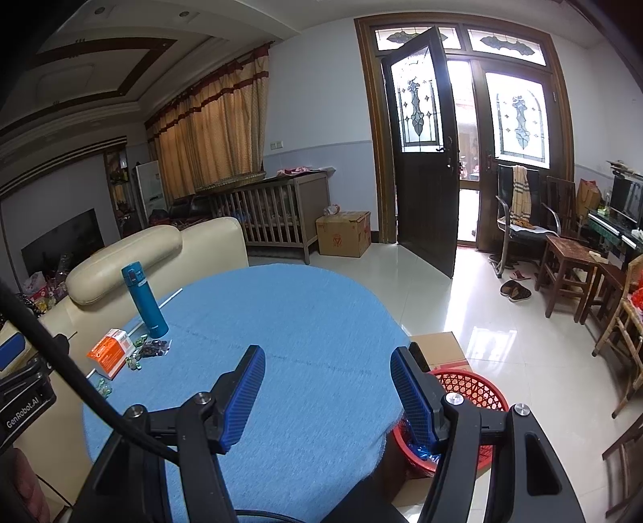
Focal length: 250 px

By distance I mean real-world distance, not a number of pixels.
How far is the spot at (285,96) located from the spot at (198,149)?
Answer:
It's about 5.4 feet.
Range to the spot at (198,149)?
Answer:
Depth: 9.9 feet.
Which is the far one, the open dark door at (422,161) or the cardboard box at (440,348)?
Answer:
I'd go with the open dark door.
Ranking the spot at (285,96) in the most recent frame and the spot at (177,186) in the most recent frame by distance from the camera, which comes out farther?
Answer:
The spot at (177,186) in the most recent frame is the more distant one.
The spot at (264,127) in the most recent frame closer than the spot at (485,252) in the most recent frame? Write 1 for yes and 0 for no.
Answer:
0
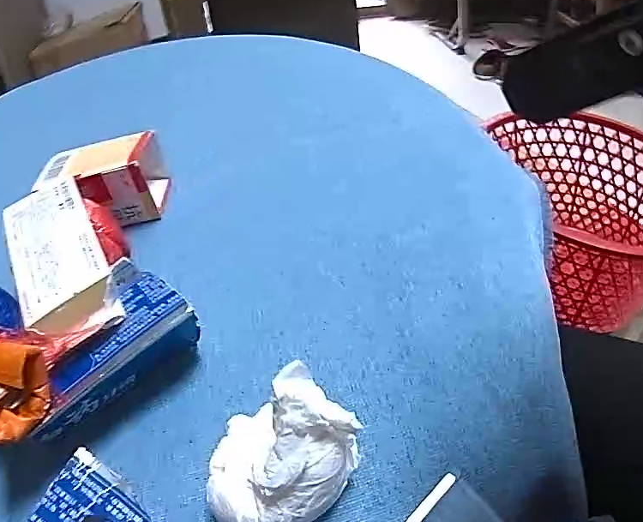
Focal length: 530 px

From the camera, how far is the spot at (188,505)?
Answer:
Approximately 0.6 feet.
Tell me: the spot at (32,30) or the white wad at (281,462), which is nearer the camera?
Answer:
Pretty sure it's the white wad at (281,462).
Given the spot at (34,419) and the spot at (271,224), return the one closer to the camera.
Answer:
Going with the spot at (34,419).
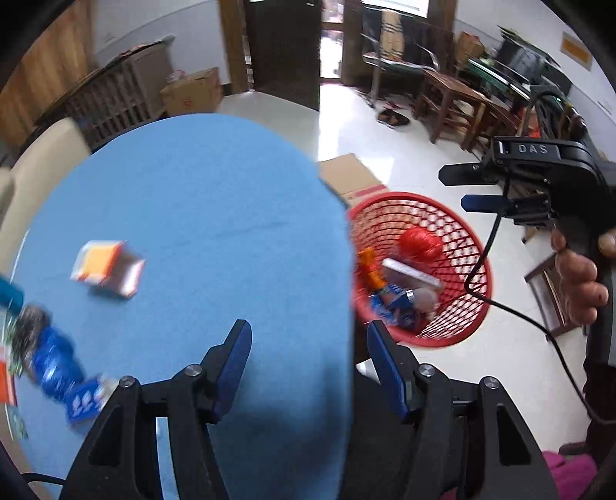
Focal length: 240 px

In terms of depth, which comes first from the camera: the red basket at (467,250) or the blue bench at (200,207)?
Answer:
Going with the blue bench.
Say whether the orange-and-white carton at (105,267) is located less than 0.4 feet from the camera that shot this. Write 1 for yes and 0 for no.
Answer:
0
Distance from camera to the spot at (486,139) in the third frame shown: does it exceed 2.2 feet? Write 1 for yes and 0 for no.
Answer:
1
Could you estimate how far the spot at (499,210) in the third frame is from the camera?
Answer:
The depth is 0.6 feet.
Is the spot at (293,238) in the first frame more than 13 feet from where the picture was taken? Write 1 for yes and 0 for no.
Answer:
0
